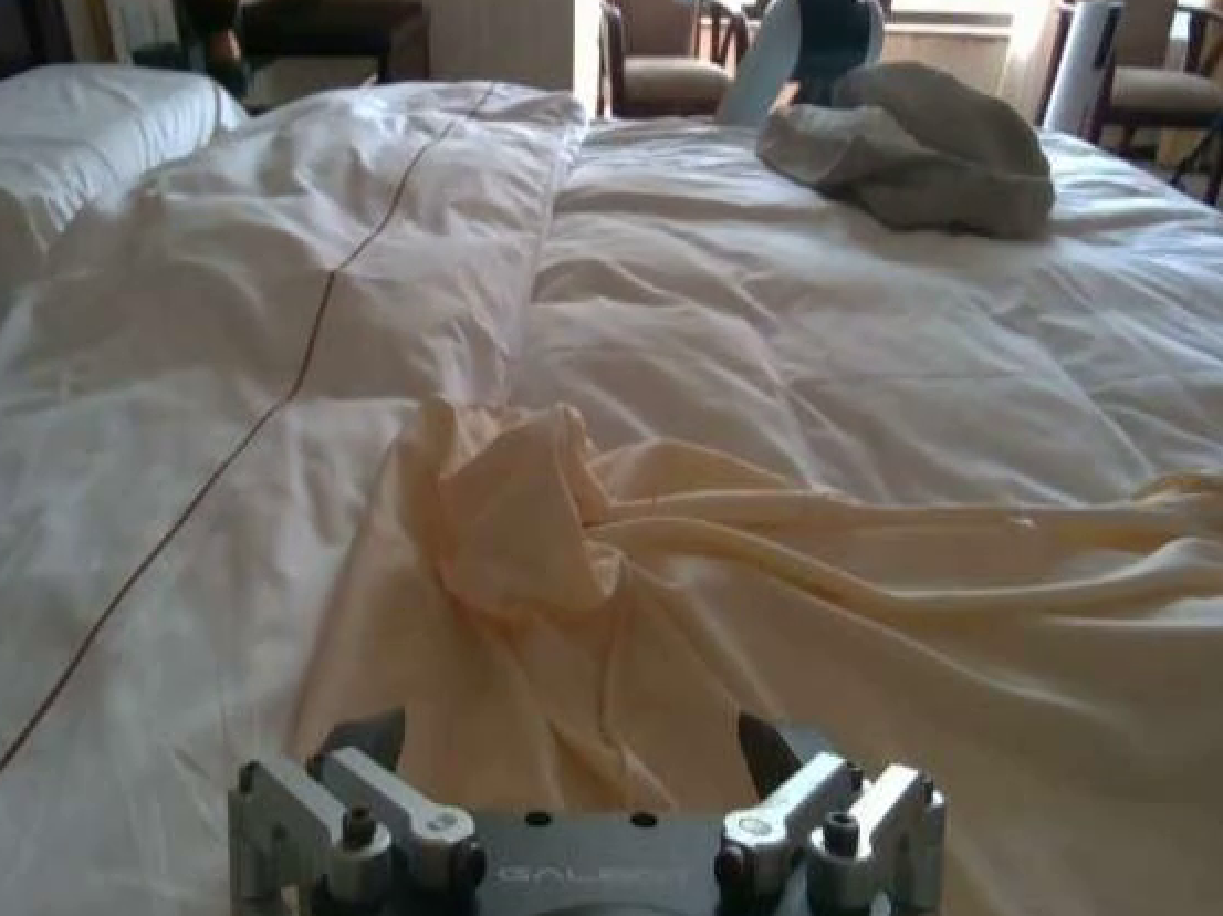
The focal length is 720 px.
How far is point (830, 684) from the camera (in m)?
0.41
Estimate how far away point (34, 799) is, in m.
0.28
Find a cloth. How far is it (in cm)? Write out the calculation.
Position in the image: (914, 147)
Opposite edges: (833, 109), (1049, 212)
Span in the image = √((1049 - 833)² + (212 - 109)²) = 239 px
True span ≈ 37.1 cm
Distance = focal length · true span / span in the image = 720 · 37.1 / 239 = 111.8 cm
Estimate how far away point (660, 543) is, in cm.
46.3
